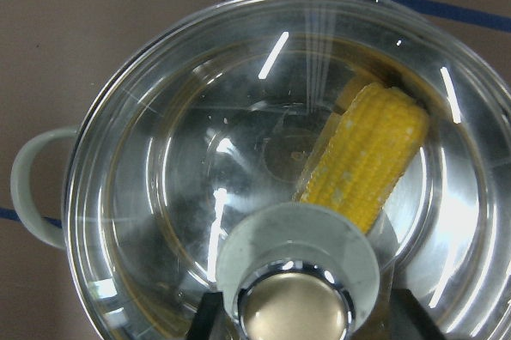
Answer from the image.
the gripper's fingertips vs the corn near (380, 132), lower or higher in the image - lower
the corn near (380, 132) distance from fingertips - 11.2 cm
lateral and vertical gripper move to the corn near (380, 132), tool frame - right: 4.7 cm; up: 7.1 cm
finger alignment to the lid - left: 6.8 cm; up: 6.6 cm
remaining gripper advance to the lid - 12.6 cm
